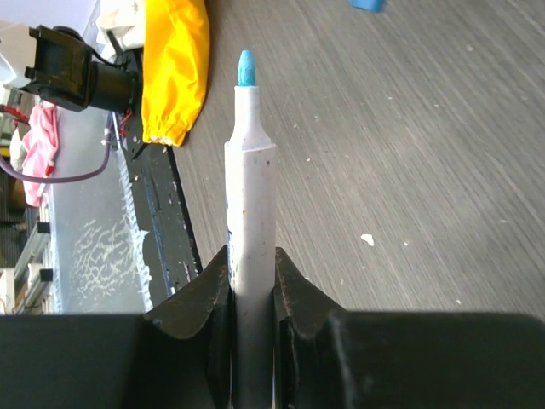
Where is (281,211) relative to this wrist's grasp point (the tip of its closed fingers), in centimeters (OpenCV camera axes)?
(1.6, -1.4, 17.0)

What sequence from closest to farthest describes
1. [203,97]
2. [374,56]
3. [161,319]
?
[161,319]
[374,56]
[203,97]

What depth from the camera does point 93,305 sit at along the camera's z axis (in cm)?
60.0

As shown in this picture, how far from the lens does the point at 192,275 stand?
0.404 metres

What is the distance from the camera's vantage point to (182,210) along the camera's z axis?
0.431 m

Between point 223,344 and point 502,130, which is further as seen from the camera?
point 502,130

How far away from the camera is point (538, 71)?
7.74 inches

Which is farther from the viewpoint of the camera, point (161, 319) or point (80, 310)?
point (80, 310)

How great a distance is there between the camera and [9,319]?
0.033m

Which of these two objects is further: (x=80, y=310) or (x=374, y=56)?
(x=80, y=310)

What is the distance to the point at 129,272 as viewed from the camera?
509 mm

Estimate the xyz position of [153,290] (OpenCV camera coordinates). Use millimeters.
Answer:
(-150, 108, 458)

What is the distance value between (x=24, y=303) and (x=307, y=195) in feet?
2.762

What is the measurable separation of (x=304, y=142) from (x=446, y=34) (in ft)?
0.406

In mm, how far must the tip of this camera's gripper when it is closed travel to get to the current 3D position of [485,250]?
140

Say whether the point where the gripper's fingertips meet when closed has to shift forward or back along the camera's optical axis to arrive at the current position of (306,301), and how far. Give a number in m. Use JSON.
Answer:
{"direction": "back", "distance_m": 0.059}

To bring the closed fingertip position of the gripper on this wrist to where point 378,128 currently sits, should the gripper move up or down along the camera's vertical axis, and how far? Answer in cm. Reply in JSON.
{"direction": "up", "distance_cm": 7.3}

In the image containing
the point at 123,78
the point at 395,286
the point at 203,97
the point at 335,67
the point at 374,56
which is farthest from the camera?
the point at 123,78

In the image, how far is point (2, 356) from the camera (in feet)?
0.101

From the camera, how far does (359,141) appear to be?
270 mm

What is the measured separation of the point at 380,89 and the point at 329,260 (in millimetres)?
128

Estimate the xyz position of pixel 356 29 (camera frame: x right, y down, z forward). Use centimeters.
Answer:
(6.3, -13.2, 28.0)

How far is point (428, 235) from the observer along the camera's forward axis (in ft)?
0.753

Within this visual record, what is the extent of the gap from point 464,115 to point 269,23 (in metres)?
0.210

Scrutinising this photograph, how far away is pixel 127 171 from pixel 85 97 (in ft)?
0.383

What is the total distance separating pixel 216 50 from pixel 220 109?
0.232ft

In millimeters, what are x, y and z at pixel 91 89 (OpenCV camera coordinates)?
(-242, -153, 483)
